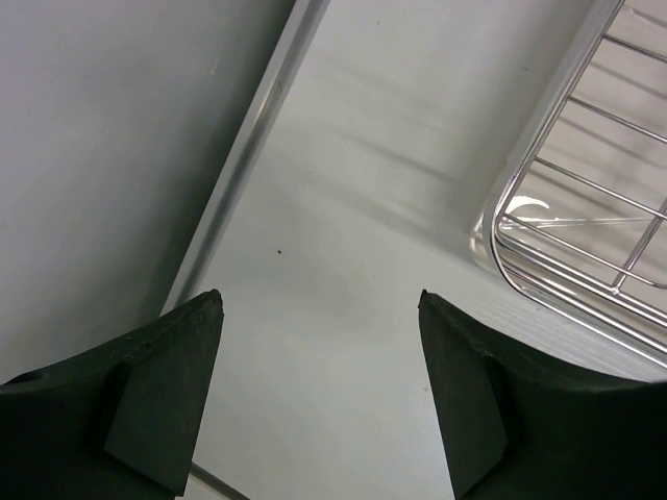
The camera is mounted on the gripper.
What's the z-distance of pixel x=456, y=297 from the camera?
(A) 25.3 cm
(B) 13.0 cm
(A) 25.3 cm
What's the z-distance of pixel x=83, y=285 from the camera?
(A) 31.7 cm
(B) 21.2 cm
(A) 31.7 cm
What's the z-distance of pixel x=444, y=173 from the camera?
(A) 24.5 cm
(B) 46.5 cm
(A) 24.5 cm
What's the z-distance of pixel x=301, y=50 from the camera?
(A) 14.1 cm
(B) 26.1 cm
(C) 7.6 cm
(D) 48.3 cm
(B) 26.1 cm
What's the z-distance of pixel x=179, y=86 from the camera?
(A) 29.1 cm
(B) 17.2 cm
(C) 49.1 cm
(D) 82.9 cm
(A) 29.1 cm
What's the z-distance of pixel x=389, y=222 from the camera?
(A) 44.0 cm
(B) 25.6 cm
(B) 25.6 cm
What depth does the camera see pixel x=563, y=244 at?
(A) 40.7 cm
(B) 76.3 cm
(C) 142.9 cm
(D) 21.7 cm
(D) 21.7 cm
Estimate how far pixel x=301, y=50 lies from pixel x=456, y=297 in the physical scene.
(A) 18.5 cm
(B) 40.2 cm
(A) 18.5 cm
